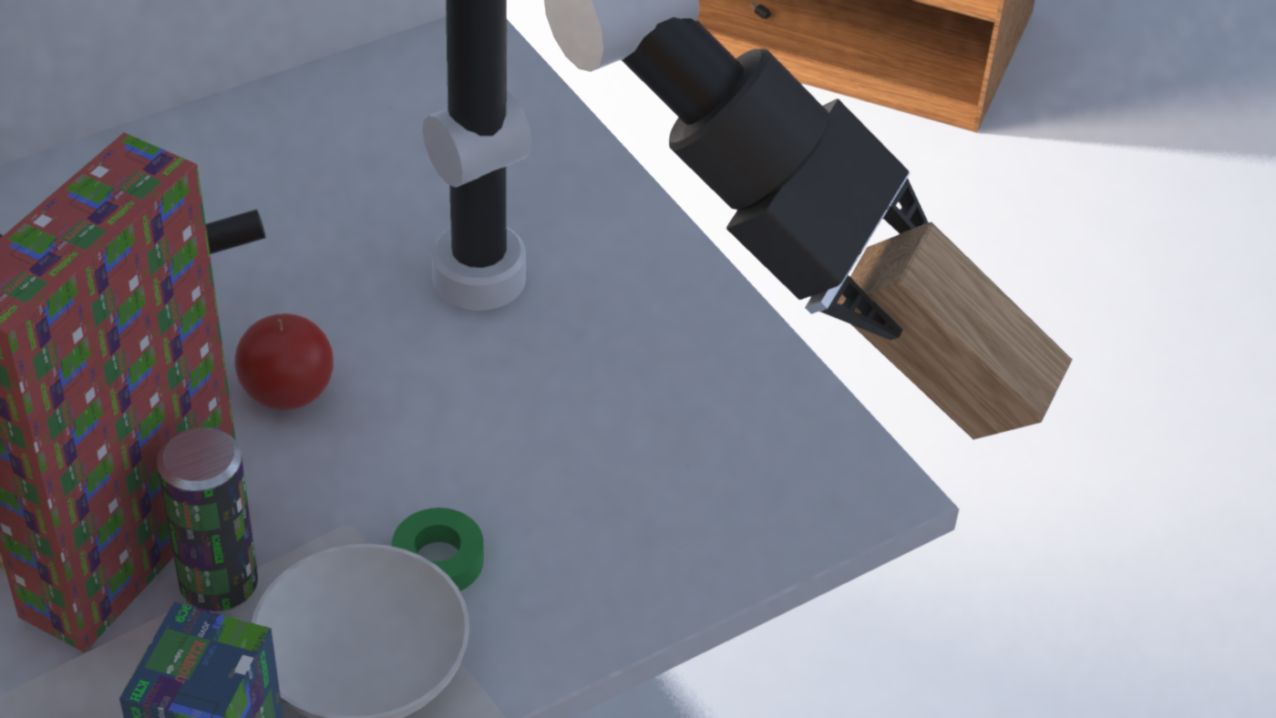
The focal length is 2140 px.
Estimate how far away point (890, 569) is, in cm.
234.6
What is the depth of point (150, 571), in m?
1.450
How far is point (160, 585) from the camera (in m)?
1.458
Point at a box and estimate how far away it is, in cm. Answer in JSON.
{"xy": [102, 382], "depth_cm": 130.4}
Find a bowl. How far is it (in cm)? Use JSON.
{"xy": [364, 631], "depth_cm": 143.0}
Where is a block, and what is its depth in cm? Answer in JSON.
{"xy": [960, 333], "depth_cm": 114.0}
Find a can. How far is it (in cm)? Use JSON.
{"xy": [208, 518], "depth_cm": 136.7}
